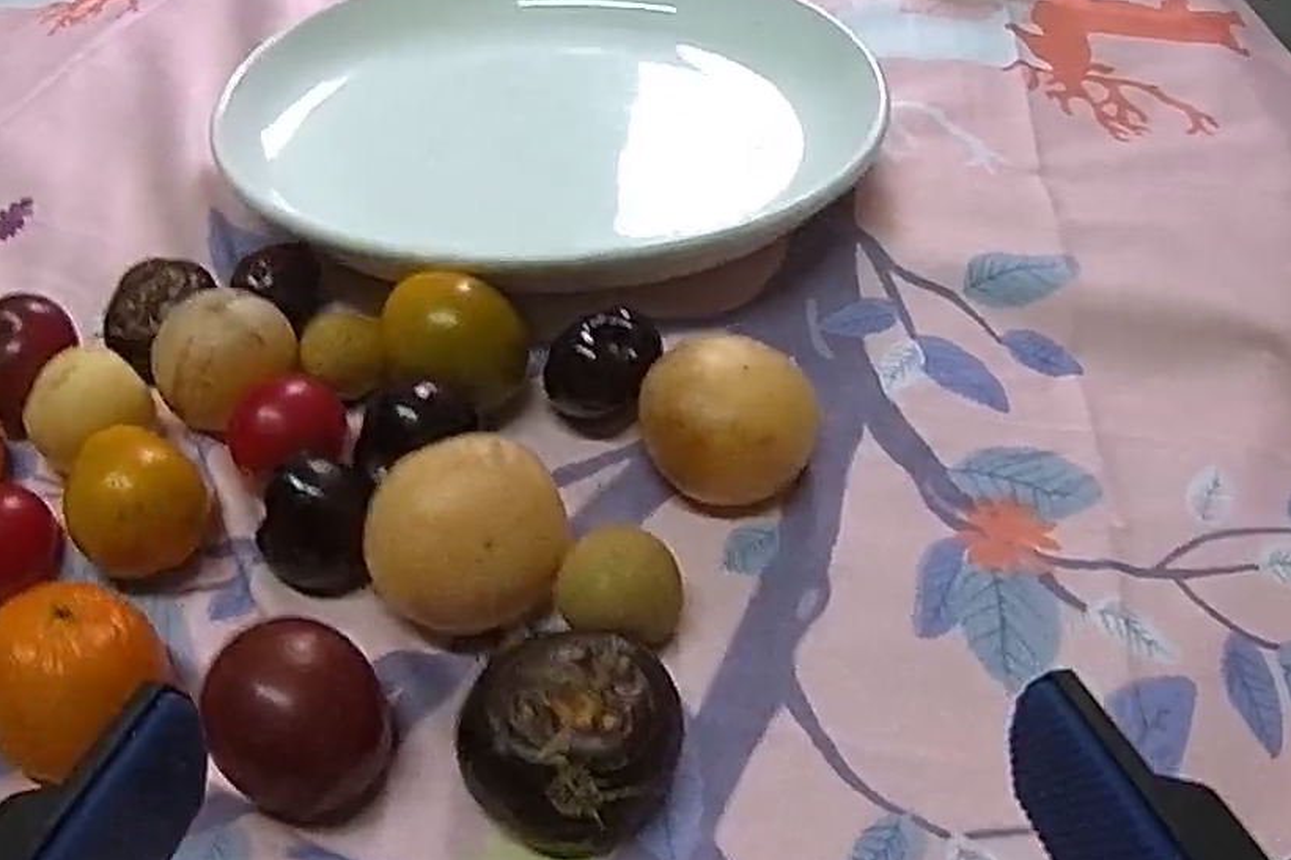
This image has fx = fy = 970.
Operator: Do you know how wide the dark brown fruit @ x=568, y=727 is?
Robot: approximately 43mm
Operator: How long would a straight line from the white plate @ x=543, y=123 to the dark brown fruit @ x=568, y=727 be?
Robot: approximately 261mm
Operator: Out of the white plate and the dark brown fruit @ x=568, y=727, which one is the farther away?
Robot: the white plate
